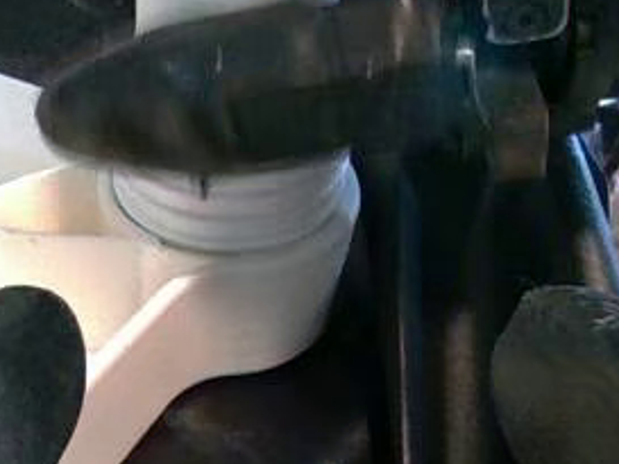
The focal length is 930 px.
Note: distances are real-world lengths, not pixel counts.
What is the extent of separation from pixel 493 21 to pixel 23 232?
3.65 inches

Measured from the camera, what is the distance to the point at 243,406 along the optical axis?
178 millimetres

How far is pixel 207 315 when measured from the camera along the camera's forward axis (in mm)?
173

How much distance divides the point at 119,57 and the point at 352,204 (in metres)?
0.064

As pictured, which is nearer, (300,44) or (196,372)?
(300,44)

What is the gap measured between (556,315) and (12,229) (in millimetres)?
113

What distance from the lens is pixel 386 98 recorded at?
13.2 centimetres

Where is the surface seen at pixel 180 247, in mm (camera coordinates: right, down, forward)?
(-24, 3, 170)

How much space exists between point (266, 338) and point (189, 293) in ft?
0.082

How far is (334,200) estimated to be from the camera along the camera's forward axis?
17.5 cm

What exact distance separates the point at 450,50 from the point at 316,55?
0.020 metres

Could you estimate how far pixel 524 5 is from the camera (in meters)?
0.136

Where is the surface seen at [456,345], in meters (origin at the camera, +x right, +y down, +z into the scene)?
(0.026, 0.021, 0.171)

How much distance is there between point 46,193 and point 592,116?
0.321 feet

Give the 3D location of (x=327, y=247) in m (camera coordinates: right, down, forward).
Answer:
(0.003, 0.003, 0.180)

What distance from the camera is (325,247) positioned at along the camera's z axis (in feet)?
0.589

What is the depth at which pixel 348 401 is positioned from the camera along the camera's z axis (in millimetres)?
180

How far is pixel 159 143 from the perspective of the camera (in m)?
0.136

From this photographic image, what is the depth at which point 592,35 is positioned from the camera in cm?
14.2
